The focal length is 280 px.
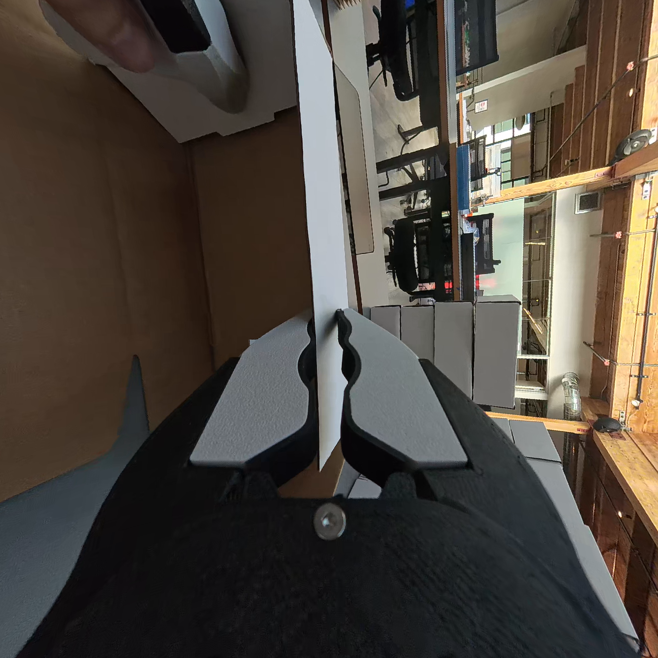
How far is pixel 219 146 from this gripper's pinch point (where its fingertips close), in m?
0.13

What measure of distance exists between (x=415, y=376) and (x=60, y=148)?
18.1cm

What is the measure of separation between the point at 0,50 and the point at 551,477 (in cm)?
60.1

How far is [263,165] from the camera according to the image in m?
0.16

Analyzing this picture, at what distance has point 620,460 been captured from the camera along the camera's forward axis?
460.9cm

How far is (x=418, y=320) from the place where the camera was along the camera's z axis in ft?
1.47

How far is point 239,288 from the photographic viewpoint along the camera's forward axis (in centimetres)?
18.1

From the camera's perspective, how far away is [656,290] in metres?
4.68

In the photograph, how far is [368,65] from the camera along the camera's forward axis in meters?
1.96

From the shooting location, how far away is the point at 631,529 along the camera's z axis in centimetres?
455.0

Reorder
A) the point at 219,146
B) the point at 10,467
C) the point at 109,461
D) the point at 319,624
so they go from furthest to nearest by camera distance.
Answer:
1. the point at 219,146
2. the point at 109,461
3. the point at 10,467
4. the point at 319,624

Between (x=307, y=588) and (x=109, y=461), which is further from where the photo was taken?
(x=109, y=461)

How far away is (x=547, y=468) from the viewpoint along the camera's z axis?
0.39 metres

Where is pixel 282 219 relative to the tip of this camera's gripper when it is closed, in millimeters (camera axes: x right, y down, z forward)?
(-28, -57, 17)

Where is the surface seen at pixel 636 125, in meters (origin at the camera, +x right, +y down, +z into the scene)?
(4.924, -3.251, 4.419)

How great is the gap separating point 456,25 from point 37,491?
116.87 inches

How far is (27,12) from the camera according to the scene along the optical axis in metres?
0.12

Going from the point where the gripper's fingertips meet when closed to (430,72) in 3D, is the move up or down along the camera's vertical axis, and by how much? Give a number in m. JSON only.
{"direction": "up", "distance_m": 1.296}

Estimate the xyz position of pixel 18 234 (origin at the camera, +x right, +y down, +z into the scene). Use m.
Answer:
(-0.127, -0.039, 0.113)

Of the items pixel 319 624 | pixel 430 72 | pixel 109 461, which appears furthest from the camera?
pixel 430 72

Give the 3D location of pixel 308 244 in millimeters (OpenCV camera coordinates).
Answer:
(-8, -34, 112)

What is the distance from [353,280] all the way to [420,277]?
2034 mm

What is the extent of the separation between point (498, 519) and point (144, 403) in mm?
171

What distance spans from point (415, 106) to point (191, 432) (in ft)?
19.12

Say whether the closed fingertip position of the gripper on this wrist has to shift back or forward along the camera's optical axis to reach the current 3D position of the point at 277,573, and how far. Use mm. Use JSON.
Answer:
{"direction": "back", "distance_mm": 101}

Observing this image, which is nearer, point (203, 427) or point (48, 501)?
point (203, 427)

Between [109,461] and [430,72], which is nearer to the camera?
[109,461]
